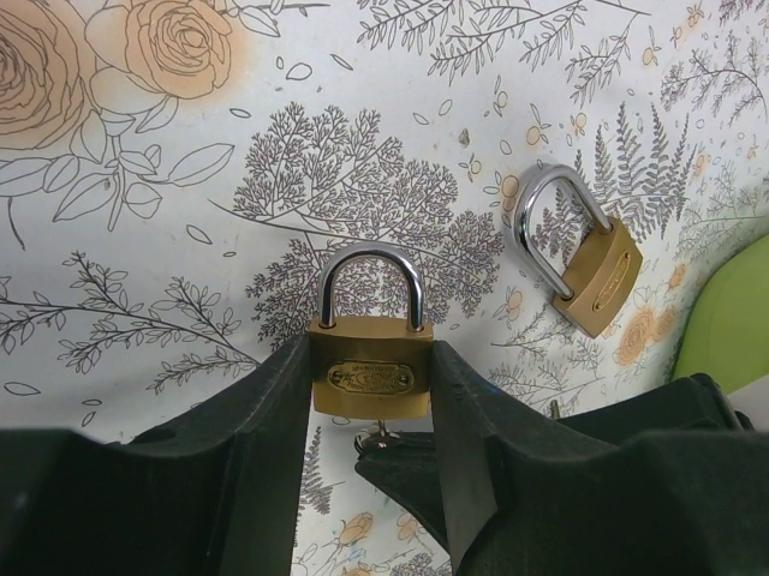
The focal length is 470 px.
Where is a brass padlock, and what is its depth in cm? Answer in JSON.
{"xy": [369, 359], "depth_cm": 13.8}
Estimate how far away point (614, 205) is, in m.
0.262
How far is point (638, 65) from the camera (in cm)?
23.2
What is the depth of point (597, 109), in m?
0.225
